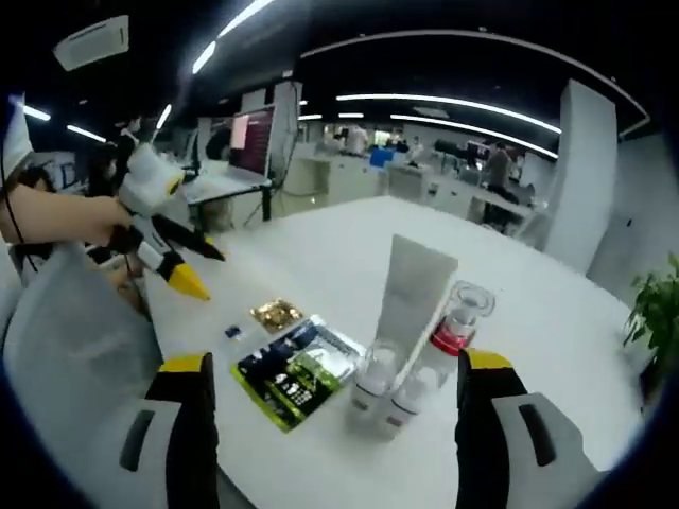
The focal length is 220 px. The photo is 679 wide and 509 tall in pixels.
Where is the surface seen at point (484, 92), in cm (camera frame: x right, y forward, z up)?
(278.5, 267.5, 306.0)

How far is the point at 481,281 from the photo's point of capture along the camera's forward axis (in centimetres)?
48.1

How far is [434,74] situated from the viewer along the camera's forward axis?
2767 millimetres

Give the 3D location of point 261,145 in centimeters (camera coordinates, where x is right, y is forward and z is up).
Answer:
(-23.1, 61.3, 34.1)

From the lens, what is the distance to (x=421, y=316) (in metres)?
0.18

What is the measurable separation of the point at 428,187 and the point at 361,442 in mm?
2072

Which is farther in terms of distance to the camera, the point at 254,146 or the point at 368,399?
the point at 254,146

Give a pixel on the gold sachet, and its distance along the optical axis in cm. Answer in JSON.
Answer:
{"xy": [277, 313], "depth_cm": 35.2}

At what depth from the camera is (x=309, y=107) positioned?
436.3cm

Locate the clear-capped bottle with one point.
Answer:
[455,318]

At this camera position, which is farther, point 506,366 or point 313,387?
point 313,387

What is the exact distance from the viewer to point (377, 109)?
444.8cm

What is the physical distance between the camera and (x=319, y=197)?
11.396 ft

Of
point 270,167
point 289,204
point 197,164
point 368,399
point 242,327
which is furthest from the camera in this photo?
point 289,204

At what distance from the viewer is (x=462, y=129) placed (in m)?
3.82

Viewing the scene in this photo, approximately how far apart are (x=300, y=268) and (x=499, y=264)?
0.60 meters

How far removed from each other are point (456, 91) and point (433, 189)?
114.74 inches

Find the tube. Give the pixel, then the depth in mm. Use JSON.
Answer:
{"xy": [408, 291], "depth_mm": 183}

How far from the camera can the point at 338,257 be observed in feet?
1.78

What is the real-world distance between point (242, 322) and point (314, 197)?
3.36m
